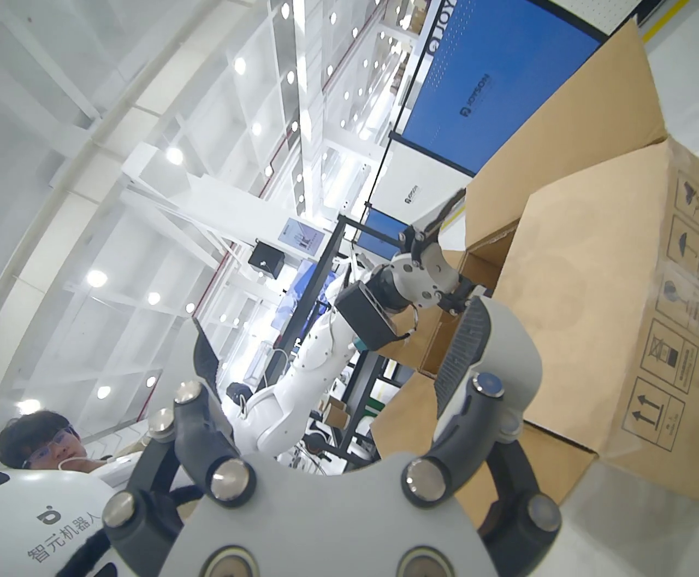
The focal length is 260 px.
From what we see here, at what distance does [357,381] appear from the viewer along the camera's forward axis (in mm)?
1101

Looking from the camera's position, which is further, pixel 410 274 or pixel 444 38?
pixel 444 38

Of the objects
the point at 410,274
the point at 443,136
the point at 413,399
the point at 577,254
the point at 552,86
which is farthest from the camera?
the point at 443,136

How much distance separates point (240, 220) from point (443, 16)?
11.505 ft

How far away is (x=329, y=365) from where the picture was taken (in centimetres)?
47.2

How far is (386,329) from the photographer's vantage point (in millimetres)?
264

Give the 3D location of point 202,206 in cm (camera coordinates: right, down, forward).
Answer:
(-216.8, -136.3, 415.9)

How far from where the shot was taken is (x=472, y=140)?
8.016 ft

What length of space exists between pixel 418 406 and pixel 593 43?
254.6 cm

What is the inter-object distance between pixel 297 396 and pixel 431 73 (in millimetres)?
2710

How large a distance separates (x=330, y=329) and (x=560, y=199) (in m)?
0.340

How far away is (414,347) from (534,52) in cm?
246.6

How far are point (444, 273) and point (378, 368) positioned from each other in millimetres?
665

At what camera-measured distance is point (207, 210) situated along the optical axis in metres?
4.161

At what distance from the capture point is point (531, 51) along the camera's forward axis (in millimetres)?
1625

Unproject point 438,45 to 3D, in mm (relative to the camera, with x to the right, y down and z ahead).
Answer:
(767, -1899, 1856)

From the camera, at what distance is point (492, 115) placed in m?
2.165

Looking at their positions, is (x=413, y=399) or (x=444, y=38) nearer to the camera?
(x=413, y=399)

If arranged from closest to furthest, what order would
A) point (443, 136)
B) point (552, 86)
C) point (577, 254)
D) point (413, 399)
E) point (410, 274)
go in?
point (577, 254)
point (410, 274)
point (413, 399)
point (552, 86)
point (443, 136)

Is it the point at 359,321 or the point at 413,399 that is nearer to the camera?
the point at 359,321

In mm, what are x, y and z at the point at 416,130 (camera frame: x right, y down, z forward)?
(785, -1643, 2590)

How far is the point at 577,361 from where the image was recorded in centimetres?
17.3

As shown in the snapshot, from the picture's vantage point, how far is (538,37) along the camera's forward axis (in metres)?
1.534
